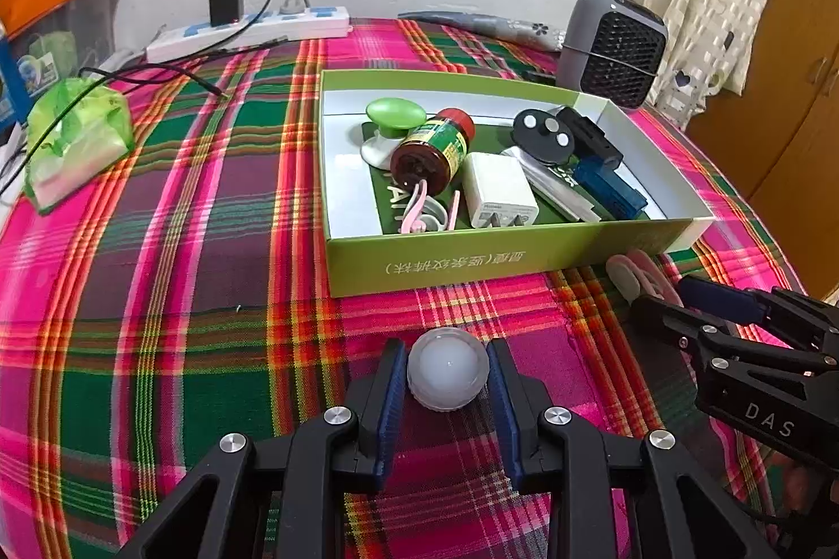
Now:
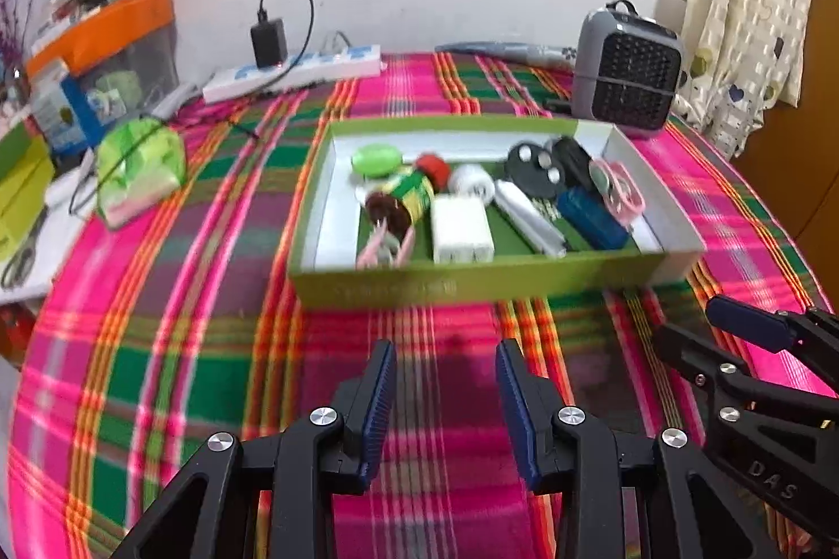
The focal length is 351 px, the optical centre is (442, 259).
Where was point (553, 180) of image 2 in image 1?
[564, 147]
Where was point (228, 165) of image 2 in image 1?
[186, 125]
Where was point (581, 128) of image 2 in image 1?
[580, 99]
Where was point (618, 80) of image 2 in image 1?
[609, 58]
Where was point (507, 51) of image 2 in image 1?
[476, 22]
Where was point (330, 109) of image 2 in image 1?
[303, 65]
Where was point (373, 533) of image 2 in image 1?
[489, 556]
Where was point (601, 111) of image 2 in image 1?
[590, 85]
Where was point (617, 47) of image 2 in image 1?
[612, 25]
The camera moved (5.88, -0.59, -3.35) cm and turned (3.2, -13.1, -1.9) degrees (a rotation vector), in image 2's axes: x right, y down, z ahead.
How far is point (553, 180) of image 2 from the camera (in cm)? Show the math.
Match in image 1: (564, 147)
Lens distortion: too large to triangulate
Estimated depth ≈ 23.9 cm
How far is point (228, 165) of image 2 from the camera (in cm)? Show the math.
Match in image 1: (186, 125)
Lens distortion: too large to triangulate
Estimated depth ≈ 26.6 cm
